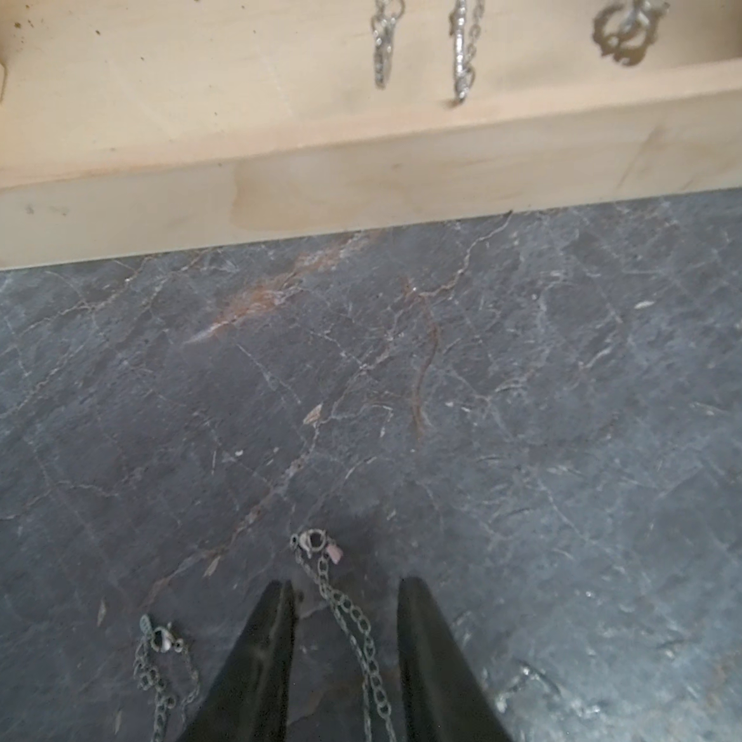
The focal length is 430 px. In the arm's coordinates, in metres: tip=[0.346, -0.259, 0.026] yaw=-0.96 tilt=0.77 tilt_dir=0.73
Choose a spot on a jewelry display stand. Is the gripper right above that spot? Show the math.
Jewelry display stand: at (19, 133)
Where the gripper would land: (343, 595)
Gap right in the image ~ -0.122 m
Gap up in the image ~ 0.148 m
Image right, in the arm's axes = (cos(yaw), sin(yaw)) = (cos(-0.96), sin(-0.96)) = (0.574, -0.819)
Image up, in the arm's axes = (-sin(yaw), cos(yaw)) = (0.819, 0.574)
Move = gap right * image right + gap up * image up = -0.122 * (0.574, -0.819) + 0.148 * (0.819, 0.574) = (0.051, 0.185) m
New position = tip + move = (0.346, -0.259) + (0.051, 0.185) = (0.397, -0.074) m
Distance to move = sqrt(0.051**2 + 0.185**2) = 0.192 m
Lined up (within 0.02 m)? 0.192 >= 0.02, so no
